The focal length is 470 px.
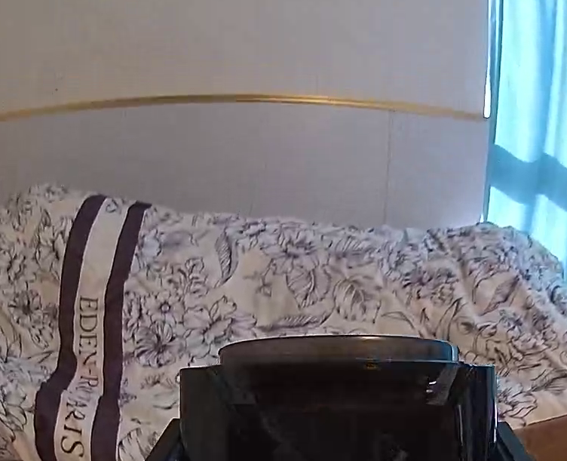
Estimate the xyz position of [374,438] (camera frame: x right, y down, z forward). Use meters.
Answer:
(0.017, 0.040, 0.083)

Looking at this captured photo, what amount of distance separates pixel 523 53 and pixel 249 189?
1046 mm

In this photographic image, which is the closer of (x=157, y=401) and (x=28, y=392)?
(x=28, y=392)

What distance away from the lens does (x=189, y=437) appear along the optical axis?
9.2cm

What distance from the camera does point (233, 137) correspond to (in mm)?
1293

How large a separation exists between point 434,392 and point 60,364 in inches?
31.16

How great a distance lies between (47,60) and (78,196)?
626 millimetres

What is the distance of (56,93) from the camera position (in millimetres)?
1235

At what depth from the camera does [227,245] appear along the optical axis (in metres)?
0.907

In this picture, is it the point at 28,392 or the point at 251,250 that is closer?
the point at 28,392

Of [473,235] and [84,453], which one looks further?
[473,235]

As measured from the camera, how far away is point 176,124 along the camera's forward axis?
127.2 cm

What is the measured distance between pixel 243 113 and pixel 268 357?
4.115 ft

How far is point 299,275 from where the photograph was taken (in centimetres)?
87.2

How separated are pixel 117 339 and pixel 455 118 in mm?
1133

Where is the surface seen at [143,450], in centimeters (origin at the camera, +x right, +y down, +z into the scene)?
(-18.8, 27.4, 53.4)

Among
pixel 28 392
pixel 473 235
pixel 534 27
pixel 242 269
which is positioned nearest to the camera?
pixel 28 392

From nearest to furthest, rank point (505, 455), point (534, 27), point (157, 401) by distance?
point (505, 455) < point (157, 401) < point (534, 27)

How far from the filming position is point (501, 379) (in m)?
0.651

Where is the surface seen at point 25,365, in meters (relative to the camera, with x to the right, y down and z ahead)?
(-0.443, 0.205, 0.676)

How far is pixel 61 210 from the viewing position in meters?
0.848

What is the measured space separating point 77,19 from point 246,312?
1.050 metres

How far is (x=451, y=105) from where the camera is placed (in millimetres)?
1341
